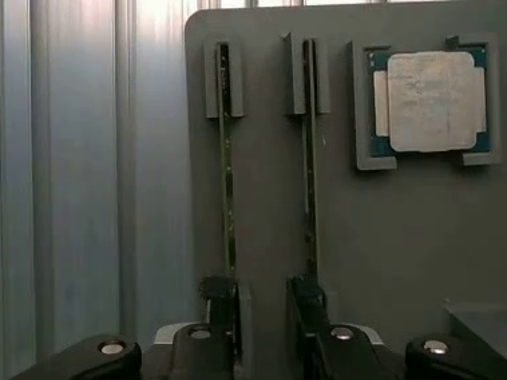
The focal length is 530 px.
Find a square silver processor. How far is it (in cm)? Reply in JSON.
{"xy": [435, 87], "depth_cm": 22.9}
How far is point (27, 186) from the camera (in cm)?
24.4
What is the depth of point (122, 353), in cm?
9.3
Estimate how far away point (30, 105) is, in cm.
24.4
